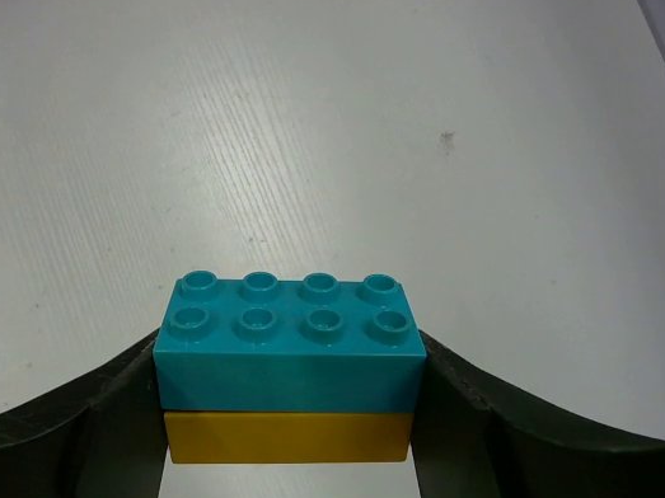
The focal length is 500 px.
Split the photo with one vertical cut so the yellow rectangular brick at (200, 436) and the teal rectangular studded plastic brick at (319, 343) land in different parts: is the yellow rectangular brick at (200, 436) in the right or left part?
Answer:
left
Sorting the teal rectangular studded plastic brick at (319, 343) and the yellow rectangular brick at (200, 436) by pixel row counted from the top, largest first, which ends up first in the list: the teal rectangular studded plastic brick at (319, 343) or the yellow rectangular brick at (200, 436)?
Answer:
the yellow rectangular brick
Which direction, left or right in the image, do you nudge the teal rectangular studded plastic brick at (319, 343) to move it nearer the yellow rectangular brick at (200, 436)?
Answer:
left
